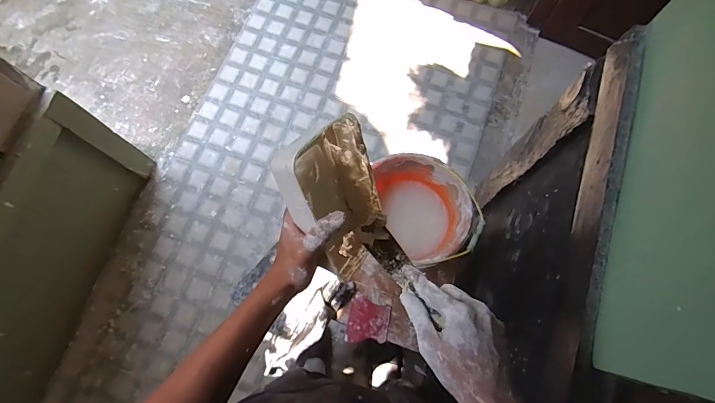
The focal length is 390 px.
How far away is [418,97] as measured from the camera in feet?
5.445

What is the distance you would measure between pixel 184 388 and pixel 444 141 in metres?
1.403

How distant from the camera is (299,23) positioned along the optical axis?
175.6 centimetres

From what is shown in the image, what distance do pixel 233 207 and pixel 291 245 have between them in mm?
1216

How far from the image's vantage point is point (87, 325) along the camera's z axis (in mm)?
1366

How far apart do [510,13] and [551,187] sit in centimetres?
122.5

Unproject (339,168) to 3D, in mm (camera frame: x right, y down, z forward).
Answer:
(-22, -40, 469)

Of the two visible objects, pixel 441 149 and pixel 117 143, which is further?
pixel 441 149

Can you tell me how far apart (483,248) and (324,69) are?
3.370ft

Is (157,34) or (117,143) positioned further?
(157,34)

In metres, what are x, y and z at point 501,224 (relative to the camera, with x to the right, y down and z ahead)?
(0.417, 0.066, 1.120)

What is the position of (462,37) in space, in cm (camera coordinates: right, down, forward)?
(46.6, -72.4, 171.1)

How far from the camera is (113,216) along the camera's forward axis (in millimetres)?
1441

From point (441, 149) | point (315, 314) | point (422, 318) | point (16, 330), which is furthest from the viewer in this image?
point (441, 149)

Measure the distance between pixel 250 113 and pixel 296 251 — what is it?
1.387 m

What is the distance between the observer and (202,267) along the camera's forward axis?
1.465 meters

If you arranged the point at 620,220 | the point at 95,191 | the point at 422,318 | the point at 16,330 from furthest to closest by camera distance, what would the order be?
the point at 95,191 > the point at 16,330 > the point at 620,220 > the point at 422,318

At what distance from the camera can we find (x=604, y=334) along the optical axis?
520mm

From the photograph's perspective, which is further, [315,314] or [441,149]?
[441,149]

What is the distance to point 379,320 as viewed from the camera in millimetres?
1003

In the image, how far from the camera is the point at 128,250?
1469mm

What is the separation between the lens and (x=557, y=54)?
5.522 feet

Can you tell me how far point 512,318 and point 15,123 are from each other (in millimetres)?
1329
